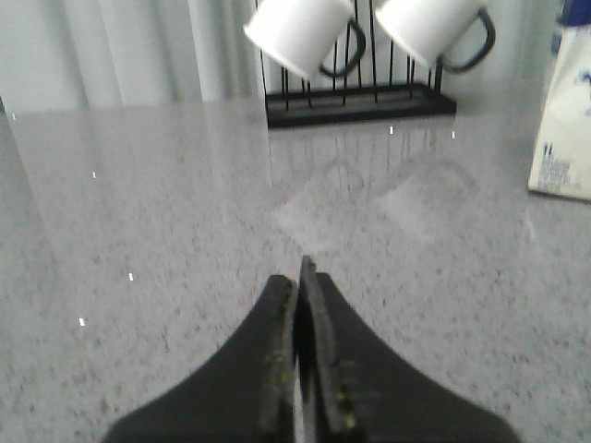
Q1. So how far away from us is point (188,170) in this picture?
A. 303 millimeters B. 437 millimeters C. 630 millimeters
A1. B

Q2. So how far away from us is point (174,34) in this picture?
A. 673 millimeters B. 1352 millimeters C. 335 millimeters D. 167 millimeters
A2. A

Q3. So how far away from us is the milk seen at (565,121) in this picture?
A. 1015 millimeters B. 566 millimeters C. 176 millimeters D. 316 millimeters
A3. D

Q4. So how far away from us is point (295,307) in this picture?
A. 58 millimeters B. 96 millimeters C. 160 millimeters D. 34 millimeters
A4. B

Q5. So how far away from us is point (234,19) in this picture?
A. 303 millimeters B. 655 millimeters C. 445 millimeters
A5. B

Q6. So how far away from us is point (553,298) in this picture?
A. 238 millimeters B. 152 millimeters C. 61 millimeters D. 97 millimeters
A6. A

